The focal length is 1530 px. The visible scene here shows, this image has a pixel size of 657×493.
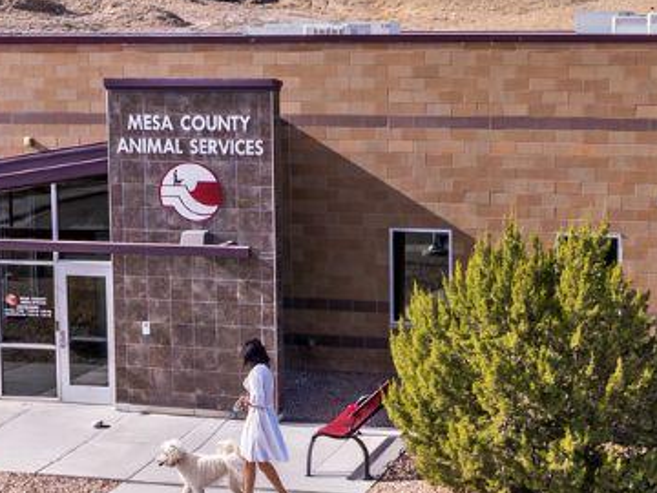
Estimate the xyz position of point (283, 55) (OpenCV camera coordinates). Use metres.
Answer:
(-0.63, -2.70, 21.99)

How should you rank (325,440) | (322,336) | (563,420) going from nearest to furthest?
(563,420) → (325,440) → (322,336)

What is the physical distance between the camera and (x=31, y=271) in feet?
68.1

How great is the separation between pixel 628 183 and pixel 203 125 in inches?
226

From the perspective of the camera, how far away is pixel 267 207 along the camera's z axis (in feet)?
63.5

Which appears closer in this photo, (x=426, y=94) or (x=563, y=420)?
(x=563, y=420)

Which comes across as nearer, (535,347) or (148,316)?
(535,347)

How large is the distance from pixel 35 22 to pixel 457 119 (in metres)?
52.7

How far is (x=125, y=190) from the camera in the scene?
20.0m

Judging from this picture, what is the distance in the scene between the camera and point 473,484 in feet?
49.3

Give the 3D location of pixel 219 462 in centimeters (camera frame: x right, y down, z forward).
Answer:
(-111, 221, 1558)

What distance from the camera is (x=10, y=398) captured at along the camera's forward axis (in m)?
20.7

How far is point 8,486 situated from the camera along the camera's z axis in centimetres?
1648

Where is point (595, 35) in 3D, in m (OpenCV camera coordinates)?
(3.51, -2.76, 20.25)

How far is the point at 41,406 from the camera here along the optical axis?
20.4 metres

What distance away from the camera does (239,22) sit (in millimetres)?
78550

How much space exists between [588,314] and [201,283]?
659cm

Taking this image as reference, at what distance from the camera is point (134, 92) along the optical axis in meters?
19.9

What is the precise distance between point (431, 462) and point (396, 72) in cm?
775

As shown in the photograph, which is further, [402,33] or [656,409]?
[402,33]

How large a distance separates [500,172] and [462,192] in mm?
605

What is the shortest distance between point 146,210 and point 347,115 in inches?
136

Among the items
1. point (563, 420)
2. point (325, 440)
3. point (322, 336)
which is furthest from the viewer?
point (322, 336)
